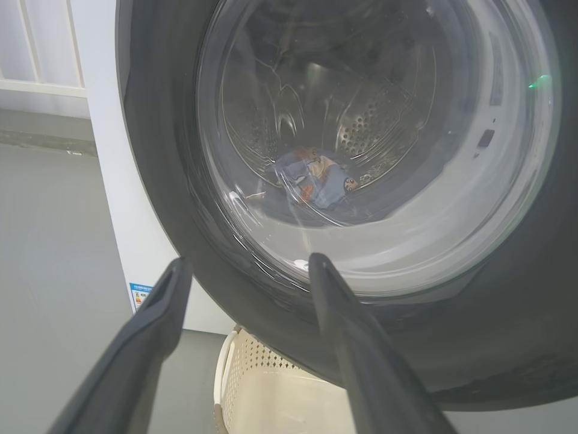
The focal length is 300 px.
Q1. Which one is farther, camera-wise: the point at x=326, y=413 or the point at x=110, y=92?
A1. the point at x=326, y=413

Q2. What is the depth separation between the point at x=559, y=64 and the point at x=52, y=278, the farther of the two?
A2. about 0.336 m

Q3. The point at x=125, y=207 — depth?
A3. about 0.400 m

Q4. camera distance: the point at x=62, y=285 less than the point at x=14, y=398? Write 1 for yes and 0 for no.
A4. 0

